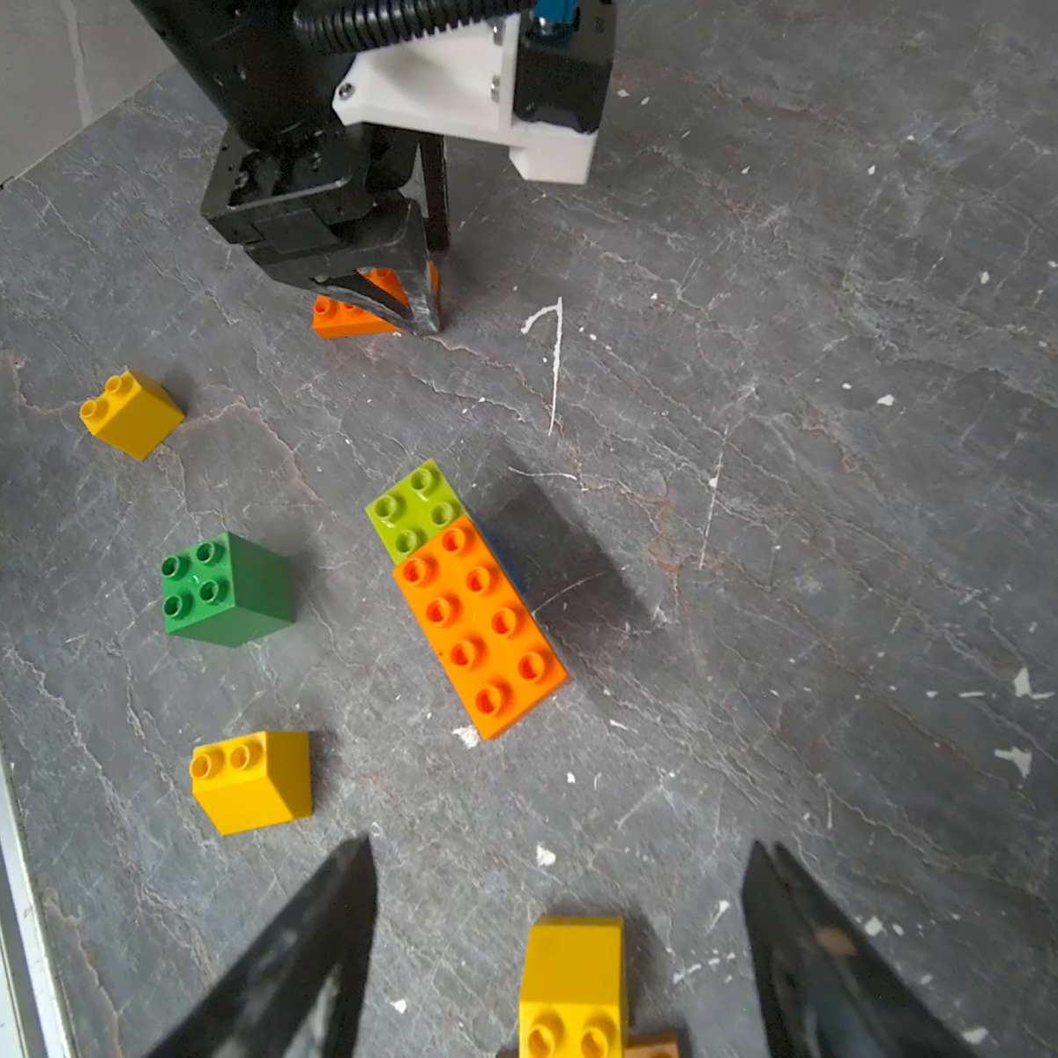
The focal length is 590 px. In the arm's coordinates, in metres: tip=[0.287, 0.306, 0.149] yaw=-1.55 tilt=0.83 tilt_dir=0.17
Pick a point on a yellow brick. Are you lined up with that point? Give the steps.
Yellow brick: at (571, 981)
Where the gripper would land if lowered straight down: (629, 811)
Gap right in the picture ~ -0.018 m
Gap up in the picture ~ -0.046 m
Picture right, in the arm's axes = (cos(yaw), sin(yaw)) = (cos(-1.55), sin(-1.55)) = (0.021, -1.000)
Picture up, in the arm's axes = (-sin(yaw), cos(yaw)) = (1.000, 0.021)
Move = gap right * picture right + gap up * picture up = -0.018 * (0.021, -1.000) + (-0.046) * (1.000, 0.021) = (-0.046, 0.017) m
Target = tip + move = (0.287, 0.306) + (-0.046, 0.017) = (0.241, 0.323) m
Distance to move = sqrt((-0.046)**2 + 0.017**2) = 0.049 m
Lined up (within 0.02 m)? 0.049 >= 0.02, so no
